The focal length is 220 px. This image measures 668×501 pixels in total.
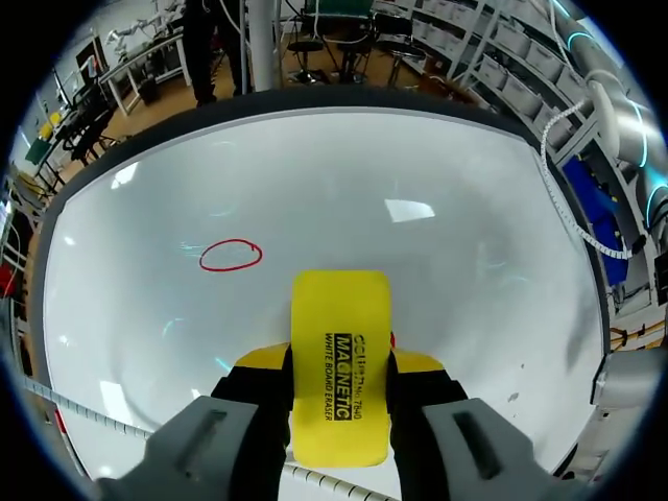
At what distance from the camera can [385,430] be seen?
0.258ft

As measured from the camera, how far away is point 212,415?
0.146 feet

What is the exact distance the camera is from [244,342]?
0.384 feet

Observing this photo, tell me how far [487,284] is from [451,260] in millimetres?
41

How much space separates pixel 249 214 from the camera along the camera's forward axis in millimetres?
148

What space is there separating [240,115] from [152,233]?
0.155m

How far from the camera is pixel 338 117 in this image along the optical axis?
199mm

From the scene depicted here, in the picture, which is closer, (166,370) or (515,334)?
(166,370)

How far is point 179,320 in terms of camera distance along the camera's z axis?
0.375ft

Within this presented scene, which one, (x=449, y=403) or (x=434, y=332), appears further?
(x=434, y=332)

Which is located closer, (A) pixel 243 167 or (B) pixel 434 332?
(B) pixel 434 332

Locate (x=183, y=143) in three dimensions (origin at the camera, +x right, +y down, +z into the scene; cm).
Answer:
(-16.8, -12.1, 17.0)

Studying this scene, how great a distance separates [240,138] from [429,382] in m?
0.232

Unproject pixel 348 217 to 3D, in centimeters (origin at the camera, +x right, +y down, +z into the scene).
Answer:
(0.6, -2.7, 15.5)

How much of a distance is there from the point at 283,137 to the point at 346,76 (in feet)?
5.506

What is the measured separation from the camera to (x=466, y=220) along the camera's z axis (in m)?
0.168

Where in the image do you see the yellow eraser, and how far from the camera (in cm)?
[340,313], 9.6 cm

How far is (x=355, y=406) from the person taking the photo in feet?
0.269
